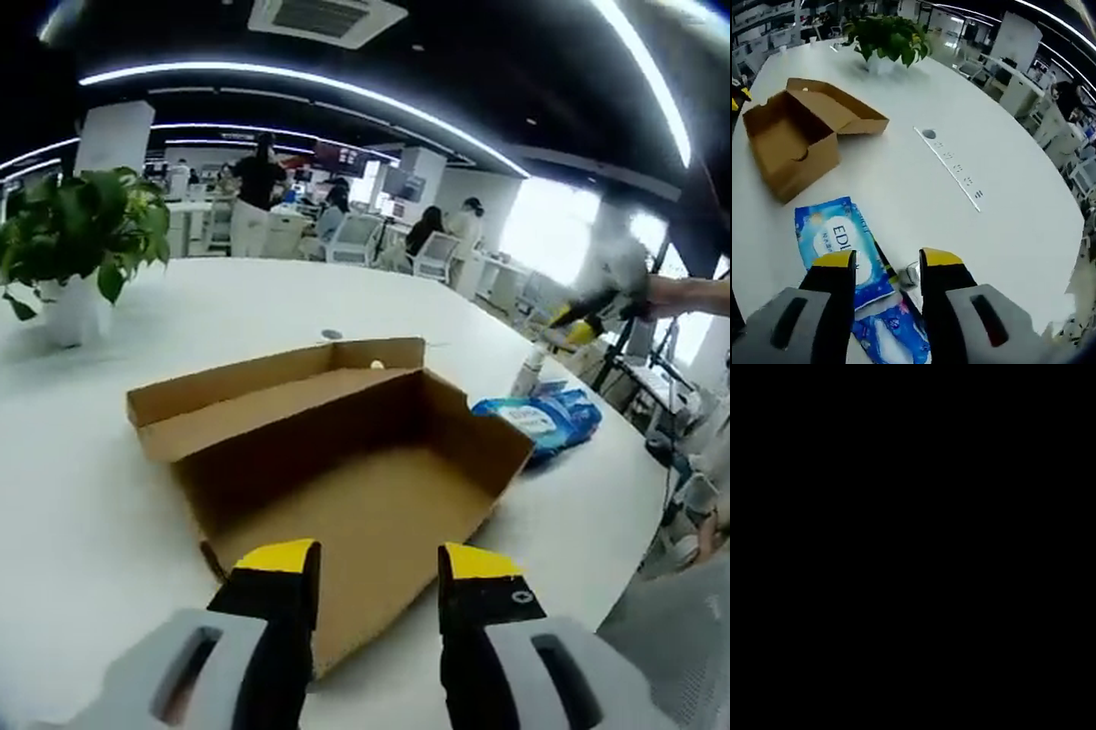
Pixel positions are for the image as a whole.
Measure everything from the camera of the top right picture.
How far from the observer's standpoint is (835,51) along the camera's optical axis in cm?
79.9

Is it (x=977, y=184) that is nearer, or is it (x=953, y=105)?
(x=977, y=184)

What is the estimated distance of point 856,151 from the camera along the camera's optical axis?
1.198 ft

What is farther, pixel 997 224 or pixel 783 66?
pixel 783 66

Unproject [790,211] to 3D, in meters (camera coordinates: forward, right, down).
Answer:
(0.253, -0.233, 0.060)

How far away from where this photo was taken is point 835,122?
0.982 ft

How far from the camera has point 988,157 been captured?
46.5cm

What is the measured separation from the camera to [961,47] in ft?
11.82

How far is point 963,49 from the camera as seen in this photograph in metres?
3.62

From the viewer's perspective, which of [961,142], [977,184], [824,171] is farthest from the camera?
[961,142]

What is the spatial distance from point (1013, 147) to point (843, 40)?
1.64m

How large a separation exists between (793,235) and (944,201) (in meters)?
0.31

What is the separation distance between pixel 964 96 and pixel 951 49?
4709mm

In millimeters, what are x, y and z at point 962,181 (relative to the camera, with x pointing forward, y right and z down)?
(390, 117, -1)

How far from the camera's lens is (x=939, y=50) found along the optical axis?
12.312ft

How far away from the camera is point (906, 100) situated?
1.745 feet

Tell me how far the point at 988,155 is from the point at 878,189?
1.135 feet
